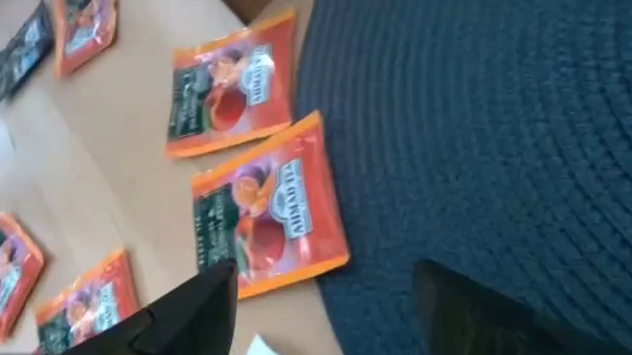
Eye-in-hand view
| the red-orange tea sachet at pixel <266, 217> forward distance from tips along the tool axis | 57 millimetres |
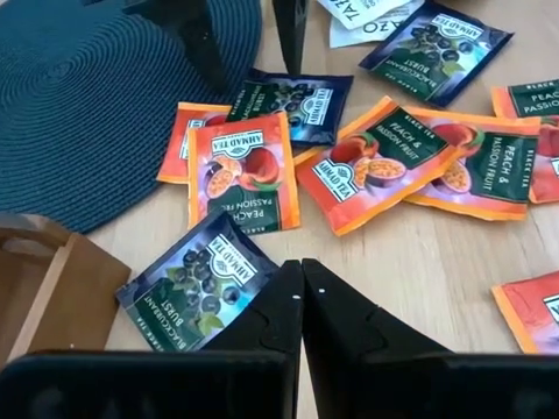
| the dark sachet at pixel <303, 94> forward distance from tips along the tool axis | 164 millimetres |
